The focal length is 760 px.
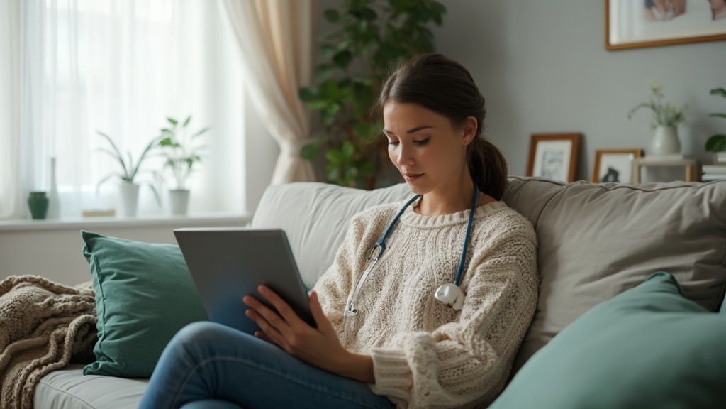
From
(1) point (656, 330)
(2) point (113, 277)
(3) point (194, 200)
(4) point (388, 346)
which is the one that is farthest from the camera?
(3) point (194, 200)

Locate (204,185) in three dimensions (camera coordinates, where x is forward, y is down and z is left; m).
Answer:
(3.90, -0.10, 0.81)

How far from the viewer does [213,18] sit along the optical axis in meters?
3.87

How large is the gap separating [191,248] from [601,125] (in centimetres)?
264

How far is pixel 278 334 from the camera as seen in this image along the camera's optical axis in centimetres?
136

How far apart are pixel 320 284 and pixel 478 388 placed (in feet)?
1.81

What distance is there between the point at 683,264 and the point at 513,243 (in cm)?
32

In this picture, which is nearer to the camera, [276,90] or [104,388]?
[104,388]

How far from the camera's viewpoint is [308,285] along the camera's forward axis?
213 cm

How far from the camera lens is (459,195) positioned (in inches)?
68.4

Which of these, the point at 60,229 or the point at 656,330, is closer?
the point at 656,330

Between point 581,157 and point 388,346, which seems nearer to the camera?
point 388,346

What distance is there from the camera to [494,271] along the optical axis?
1.49m

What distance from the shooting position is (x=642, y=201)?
58.7 inches

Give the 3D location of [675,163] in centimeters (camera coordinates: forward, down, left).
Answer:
(323, -17, -133)

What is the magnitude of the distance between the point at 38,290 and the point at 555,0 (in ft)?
9.09

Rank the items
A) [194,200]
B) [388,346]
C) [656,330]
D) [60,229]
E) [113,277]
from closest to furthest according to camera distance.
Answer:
[656,330]
[388,346]
[113,277]
[60,229]
[194,200]

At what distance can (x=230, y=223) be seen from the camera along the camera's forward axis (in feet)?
12.3

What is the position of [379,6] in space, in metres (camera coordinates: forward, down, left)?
(3.96, -1.03, -0.09)

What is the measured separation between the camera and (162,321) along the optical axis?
190 cm

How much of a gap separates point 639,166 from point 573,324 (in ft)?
7.71

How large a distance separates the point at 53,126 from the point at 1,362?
1.82m

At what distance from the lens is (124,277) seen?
197 cm
